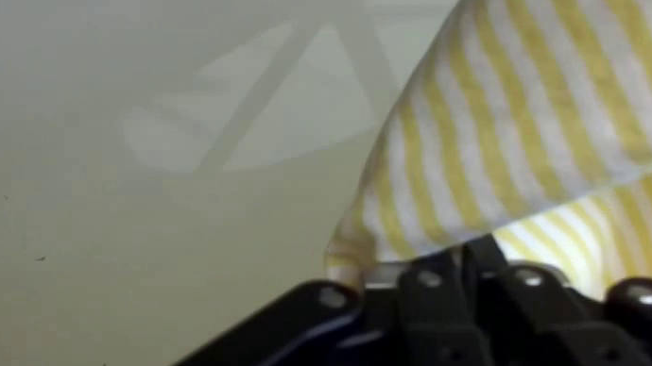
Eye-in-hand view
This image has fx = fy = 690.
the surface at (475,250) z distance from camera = 5.5 inches
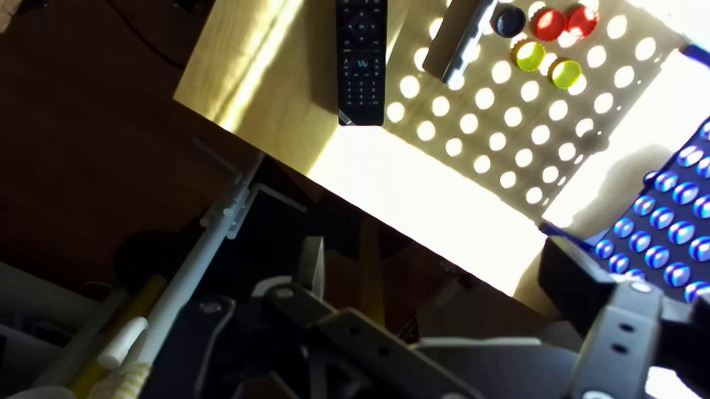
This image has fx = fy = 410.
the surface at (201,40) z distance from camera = 18.6 inches
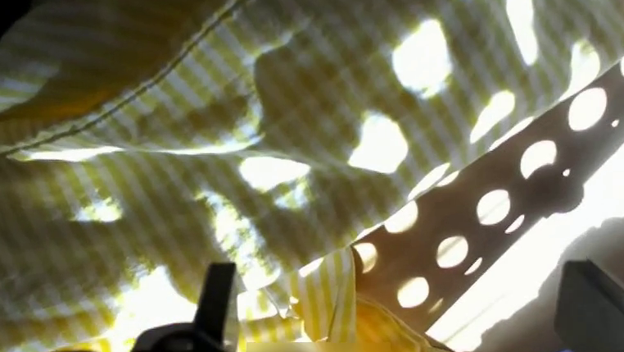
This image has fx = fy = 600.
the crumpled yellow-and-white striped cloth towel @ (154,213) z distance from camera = 9.6 inches
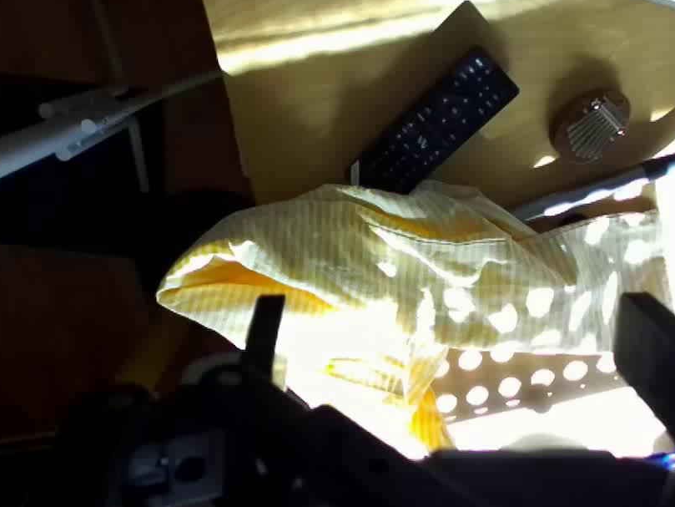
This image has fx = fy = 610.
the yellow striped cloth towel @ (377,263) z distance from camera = 21.7 inches
